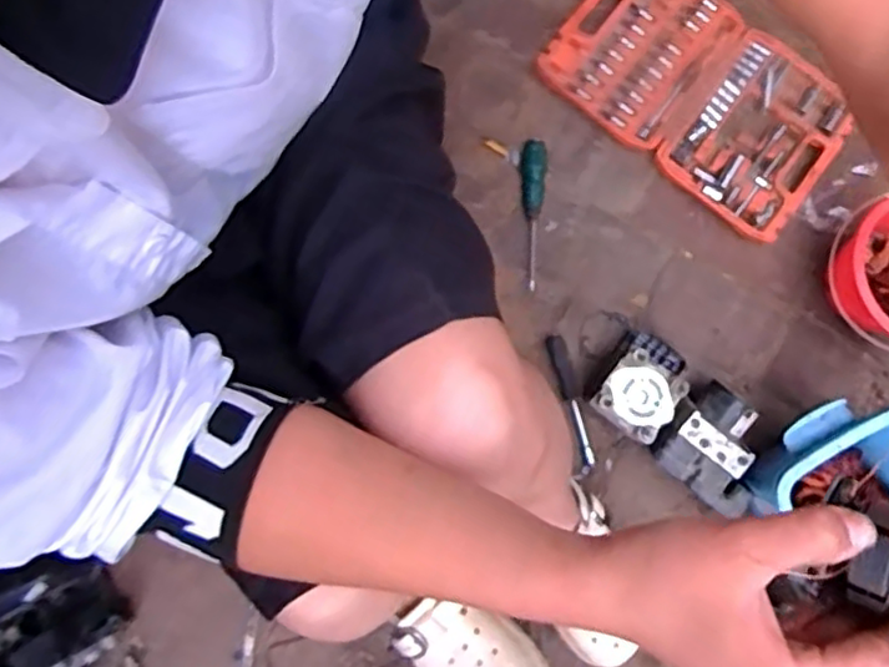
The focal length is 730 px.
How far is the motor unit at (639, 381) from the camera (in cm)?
88.0
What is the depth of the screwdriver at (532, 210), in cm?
95.1
